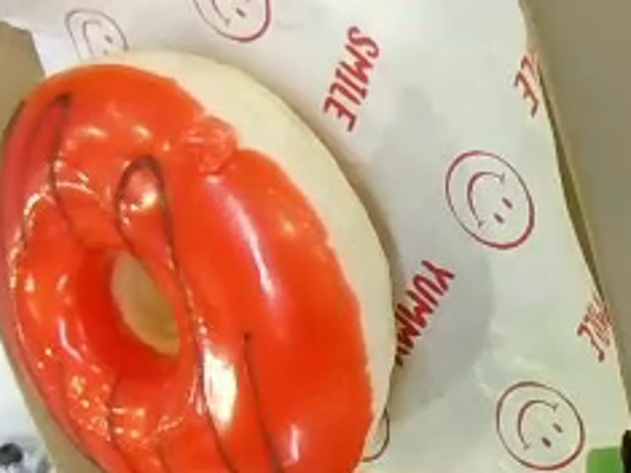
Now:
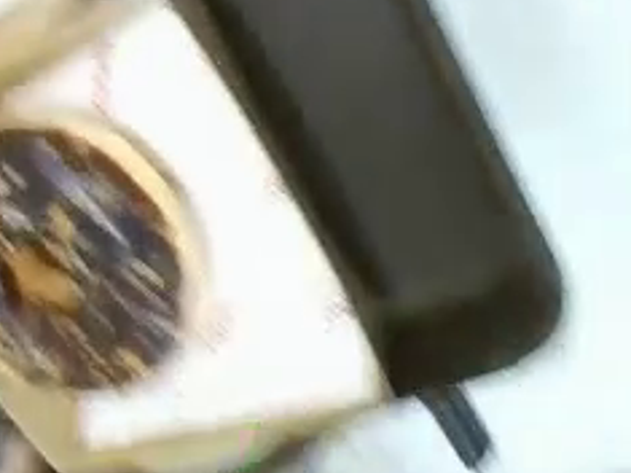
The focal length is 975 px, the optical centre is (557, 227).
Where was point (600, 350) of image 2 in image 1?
hidden
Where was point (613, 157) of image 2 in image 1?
out of view
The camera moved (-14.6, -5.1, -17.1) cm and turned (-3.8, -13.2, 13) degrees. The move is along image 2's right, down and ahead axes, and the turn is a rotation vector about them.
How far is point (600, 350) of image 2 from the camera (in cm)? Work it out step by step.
In image 1: hidden, so can't triangulate
Estimated depth ≈ 55.0 cm
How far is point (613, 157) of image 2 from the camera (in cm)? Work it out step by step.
In image 1: out of view, so can't triangulate
Estimated depth ≈ 49.5 cm
